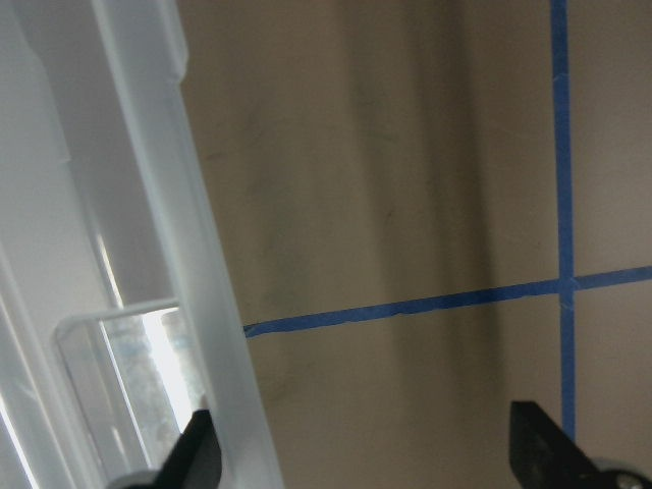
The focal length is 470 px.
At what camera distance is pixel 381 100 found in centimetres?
29.1

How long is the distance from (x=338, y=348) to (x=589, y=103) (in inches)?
8.92

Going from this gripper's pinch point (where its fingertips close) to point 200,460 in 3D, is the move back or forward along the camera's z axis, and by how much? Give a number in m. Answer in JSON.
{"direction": "back", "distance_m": 0.038}

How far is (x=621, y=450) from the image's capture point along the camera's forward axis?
14.04 inches

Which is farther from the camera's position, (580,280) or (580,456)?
(580,280)

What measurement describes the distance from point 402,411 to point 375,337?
0.203ft

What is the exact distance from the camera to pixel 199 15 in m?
0.277

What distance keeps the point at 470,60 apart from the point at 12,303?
0.334m

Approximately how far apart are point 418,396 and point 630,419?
16.1cm

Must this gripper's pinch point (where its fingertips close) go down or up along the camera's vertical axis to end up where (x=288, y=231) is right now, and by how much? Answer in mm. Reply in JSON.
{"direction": "up", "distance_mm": 66}

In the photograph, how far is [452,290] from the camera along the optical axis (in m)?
0.322

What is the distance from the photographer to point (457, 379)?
33.9 centimetres

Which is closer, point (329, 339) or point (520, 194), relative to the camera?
point (520, 194)

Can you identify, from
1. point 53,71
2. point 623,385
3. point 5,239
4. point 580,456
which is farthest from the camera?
point 623,385

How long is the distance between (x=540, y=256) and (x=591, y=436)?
15.1 cm

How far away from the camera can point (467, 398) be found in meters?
0.343

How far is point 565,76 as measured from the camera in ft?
0.951

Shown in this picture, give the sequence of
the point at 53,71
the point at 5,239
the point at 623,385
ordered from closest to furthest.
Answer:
the point at 53,71
the point at 5,239
the point at 623,385

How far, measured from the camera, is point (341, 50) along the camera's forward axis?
284 millimetres

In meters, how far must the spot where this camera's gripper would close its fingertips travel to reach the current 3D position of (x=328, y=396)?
0.187

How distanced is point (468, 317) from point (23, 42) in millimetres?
328

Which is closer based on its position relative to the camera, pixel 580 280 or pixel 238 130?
pixel 238 130

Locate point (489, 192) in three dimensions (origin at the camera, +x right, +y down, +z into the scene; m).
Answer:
(0.104, -0.034, 0.306)

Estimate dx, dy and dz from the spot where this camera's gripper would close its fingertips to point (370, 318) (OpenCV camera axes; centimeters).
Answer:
(1.7, -0.7, 16.6)

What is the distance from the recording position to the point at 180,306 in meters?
0.316

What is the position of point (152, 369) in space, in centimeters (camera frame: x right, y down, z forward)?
(-12.3, 8.7, 33.1)

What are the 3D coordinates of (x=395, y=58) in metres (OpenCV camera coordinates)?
(0.041, -0.112, 0.285)
